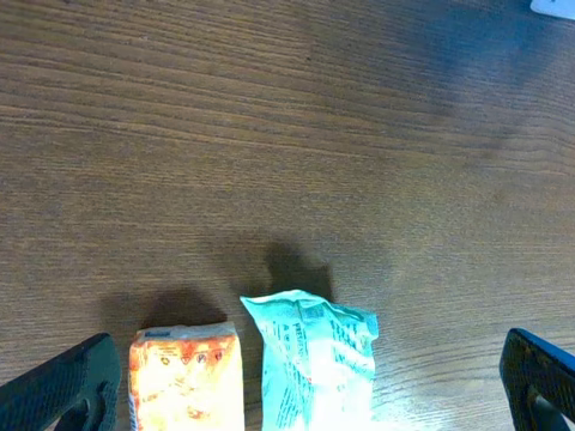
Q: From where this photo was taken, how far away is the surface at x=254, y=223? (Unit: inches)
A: 9in
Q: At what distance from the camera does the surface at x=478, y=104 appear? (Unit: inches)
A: 10in
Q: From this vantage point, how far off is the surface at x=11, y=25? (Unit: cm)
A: 18cm
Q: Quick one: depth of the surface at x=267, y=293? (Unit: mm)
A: 228mm
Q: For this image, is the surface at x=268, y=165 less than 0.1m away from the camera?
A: no
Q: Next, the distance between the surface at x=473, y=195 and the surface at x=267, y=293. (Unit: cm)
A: 16cm
